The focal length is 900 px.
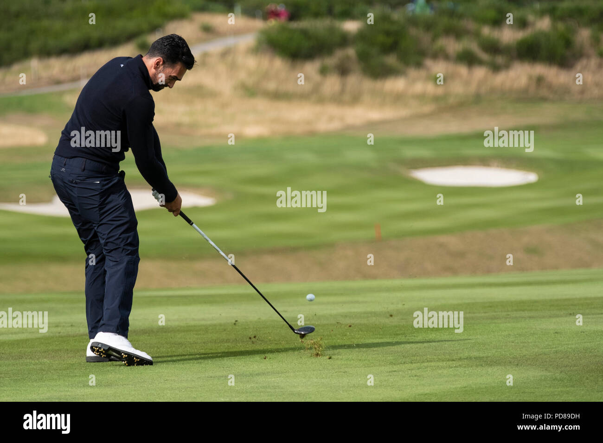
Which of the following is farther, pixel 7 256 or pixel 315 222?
pixel 315 222

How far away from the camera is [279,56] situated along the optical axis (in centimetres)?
4422

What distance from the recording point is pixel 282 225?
773 inches

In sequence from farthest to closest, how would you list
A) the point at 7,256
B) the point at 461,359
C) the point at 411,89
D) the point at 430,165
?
1. the point at 411,89
2. the point at 430,165
3. the point at 7,256
4. the point at 461,359

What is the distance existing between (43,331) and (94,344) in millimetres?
2591

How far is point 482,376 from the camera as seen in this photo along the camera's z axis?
5.39m

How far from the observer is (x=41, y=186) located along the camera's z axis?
867 inches

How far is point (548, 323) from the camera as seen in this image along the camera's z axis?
7.96m

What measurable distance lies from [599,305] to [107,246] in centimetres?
554

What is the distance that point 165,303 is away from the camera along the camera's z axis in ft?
37.9

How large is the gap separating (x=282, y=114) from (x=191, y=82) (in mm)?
5599

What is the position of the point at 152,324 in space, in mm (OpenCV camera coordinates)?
(-1504, 1044, 9078)

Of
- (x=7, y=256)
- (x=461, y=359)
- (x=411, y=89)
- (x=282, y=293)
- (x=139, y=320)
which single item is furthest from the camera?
(x=411, y=89)

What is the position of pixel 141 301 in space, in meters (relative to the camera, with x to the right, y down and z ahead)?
(-2.13, 1.06, 11.93)

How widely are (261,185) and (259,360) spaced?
1642cm

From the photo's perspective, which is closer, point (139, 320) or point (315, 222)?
point (139, 320)

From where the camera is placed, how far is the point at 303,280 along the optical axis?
1678 cm

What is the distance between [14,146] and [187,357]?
91.0ft

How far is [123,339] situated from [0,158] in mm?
25815

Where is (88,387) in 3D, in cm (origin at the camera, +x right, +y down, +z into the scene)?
(-126, 98, 531)

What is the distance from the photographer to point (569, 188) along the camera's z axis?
22547mm

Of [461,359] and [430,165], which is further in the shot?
[430,165]

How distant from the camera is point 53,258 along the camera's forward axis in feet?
55.3
